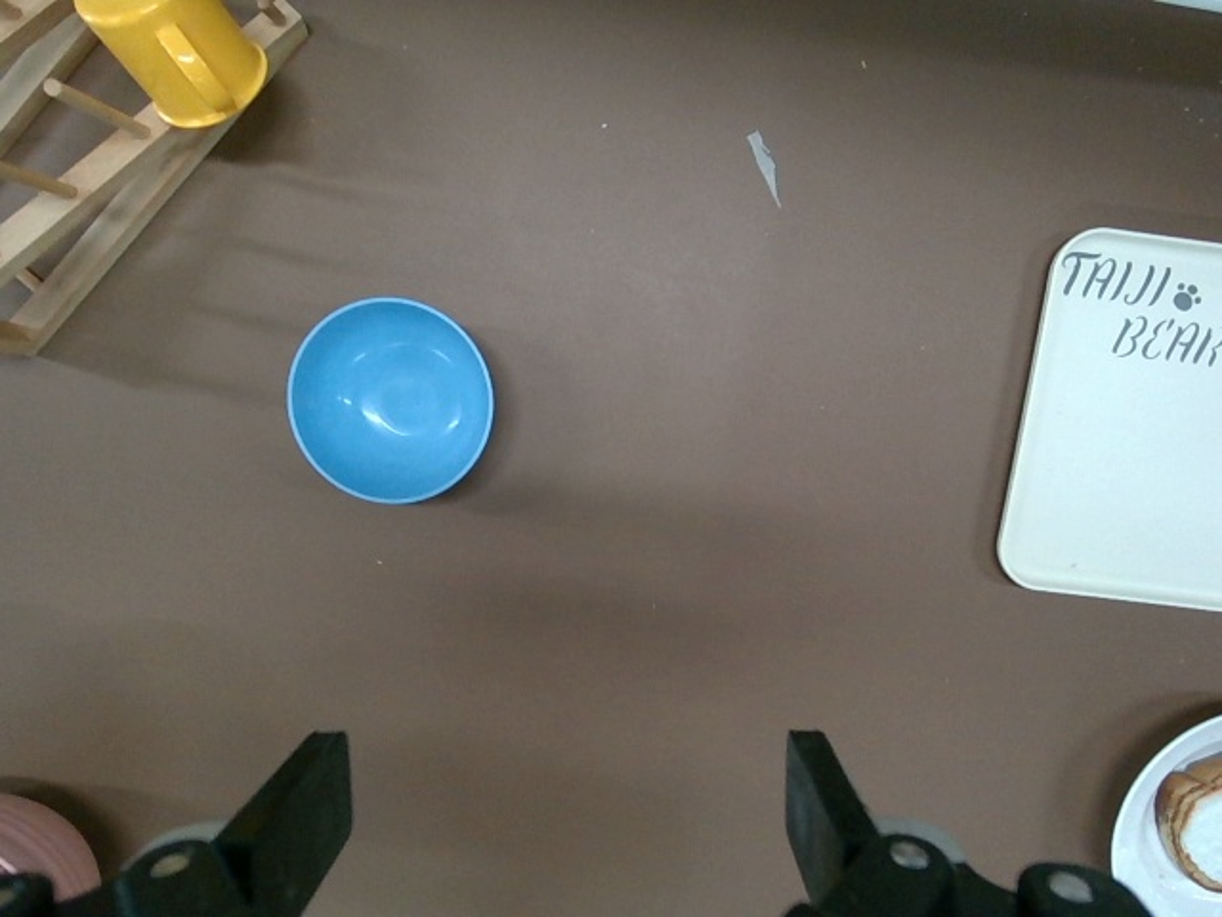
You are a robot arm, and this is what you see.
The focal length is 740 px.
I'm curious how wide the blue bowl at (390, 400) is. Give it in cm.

13.6 centimetres

